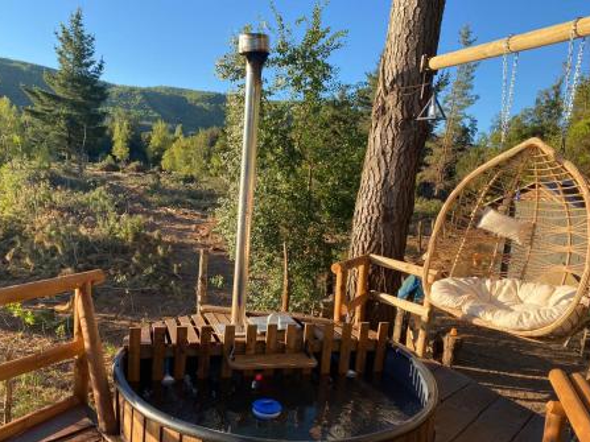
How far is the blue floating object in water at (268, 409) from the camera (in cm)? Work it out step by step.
Edges: (251, 408), (282, 408)
Actual size ~ 16.5 cm
Apparent size = 282 - 251 = 31 px
Focal length ~ 510 px
Depth = focal length * actual size / apparent size = 510 * 16.5 / 31 = 271.5 cm
